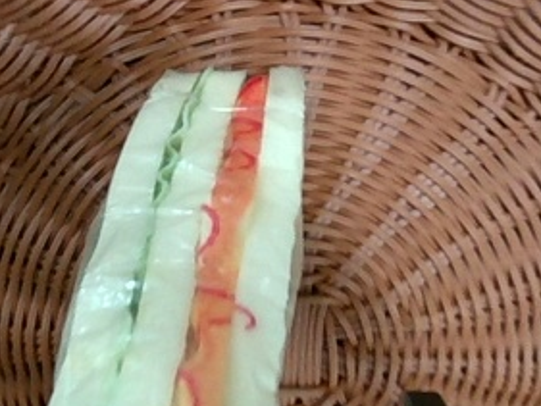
Say whether the round reddish-brown wicker basket at (530, 174) is located less than 50 centimetres from the camera that shot this. Return a boolean.
Answer:
true
What's the distance from my viewpoint to the point at (54, 60)?
Answer:
22.3 centimetres
Range to the point at (480, 2)?
Answer:
21.6 centimetres
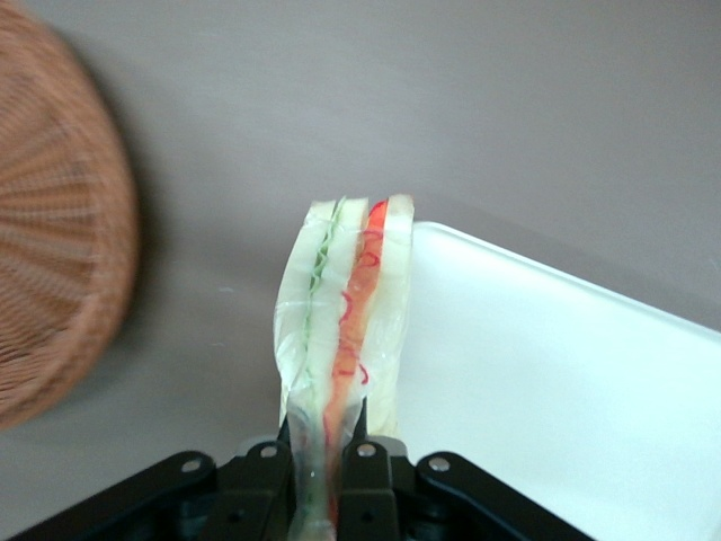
Say whether the point at (296, 109) is located less than 10 centimetres from the camera that shot this. Return a boolean.
Answer:
false
What's the distance from my viewpoint to the point at (202, 278)?
Answer:
31.9 centimetres
Range to the sandwich at (344, 300)?
Answer:
15.4 centimetres
